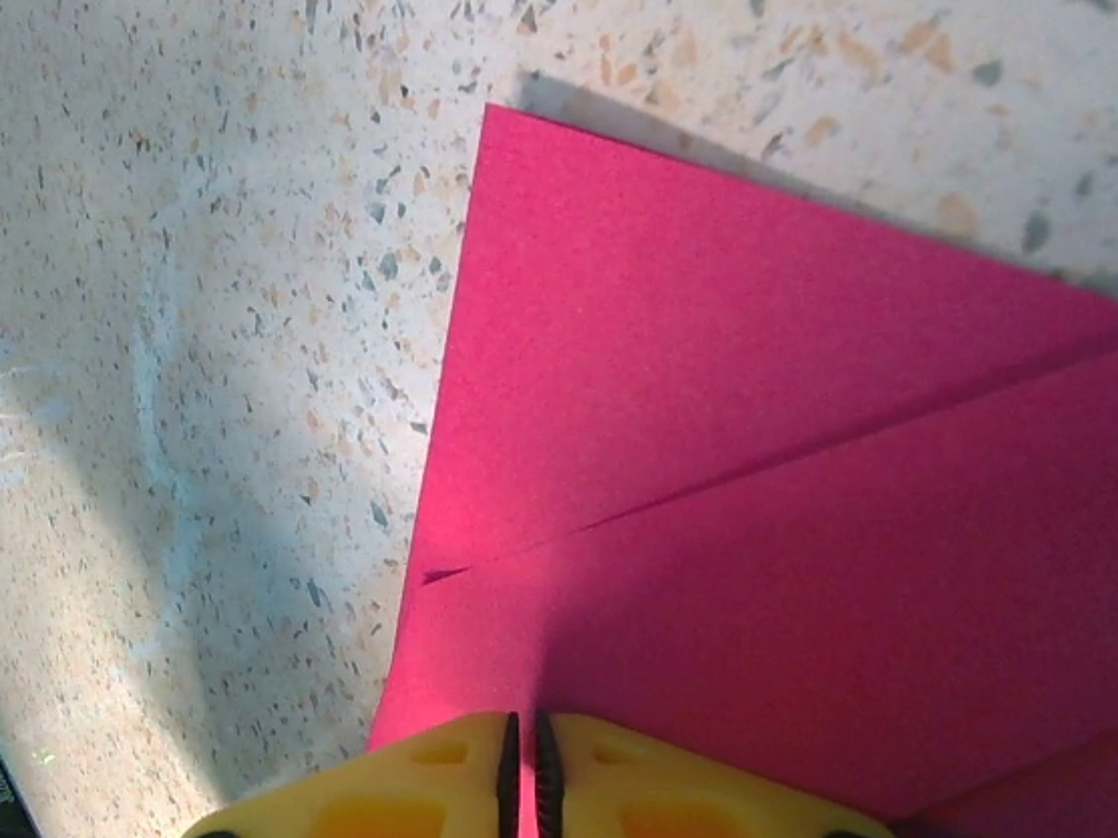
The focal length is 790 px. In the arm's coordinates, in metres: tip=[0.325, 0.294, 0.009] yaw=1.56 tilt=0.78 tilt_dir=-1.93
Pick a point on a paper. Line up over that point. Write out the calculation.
Paper: at (738, 531)
Spot straight below the gripper: (538, 745)
Offset right in the picture ~ 0.026 m
Offset up in the picture ~ 0.032 m
Picture right, in the arm's axes = (cos(yaw), sin(yaw)) = (cos(1.56), sin(1.56)) = (0.011, 1.000)
Picture up, in the arm's axes = (-sin(yaw), cos(yaw)) = (-1.000, 0.011)
Move = offset right * picture right + offset up * picture up = 0.026 * (0.011, 1.000) + 0.032 * (-1.000, 0.011) = (-0.032, 0.026) m
New position = tip + move = (0.325, 0.294) + (-0.032, 0.026) = (0.293, 0.320) m
Length of the move = sqrt((-0.032)**2 + 0.026**2) = 0.041 m
Lined up already (within 0.02 m)? 0.041 >= 0.02, so no
